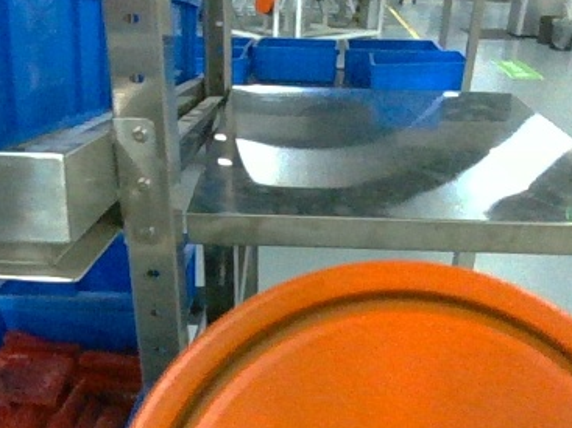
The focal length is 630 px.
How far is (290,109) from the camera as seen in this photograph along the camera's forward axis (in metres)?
1.125

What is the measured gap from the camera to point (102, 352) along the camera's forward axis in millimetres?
1046

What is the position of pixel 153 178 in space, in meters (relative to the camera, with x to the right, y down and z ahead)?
(-0.127, -0.033, 0.600)

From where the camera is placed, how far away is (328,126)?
40.64 inches

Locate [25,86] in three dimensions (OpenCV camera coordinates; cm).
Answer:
(-24.9, -12.1, 60.1)

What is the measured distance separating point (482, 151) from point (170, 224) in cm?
52.0

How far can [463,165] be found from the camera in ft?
2.885

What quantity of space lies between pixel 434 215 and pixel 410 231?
35mm

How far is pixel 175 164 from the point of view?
622 mm

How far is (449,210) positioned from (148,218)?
34.4 cm

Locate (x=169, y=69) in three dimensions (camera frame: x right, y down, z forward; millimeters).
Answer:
(-107, -130, 580)

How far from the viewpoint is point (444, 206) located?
0.749 m

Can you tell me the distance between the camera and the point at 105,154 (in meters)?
0.561

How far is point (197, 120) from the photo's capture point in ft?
2.960

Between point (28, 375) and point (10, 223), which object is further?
point (28, 375)

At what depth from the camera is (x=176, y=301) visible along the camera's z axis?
654mm

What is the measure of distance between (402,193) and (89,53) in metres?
0.425

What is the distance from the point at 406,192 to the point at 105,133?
38.4 centimetres
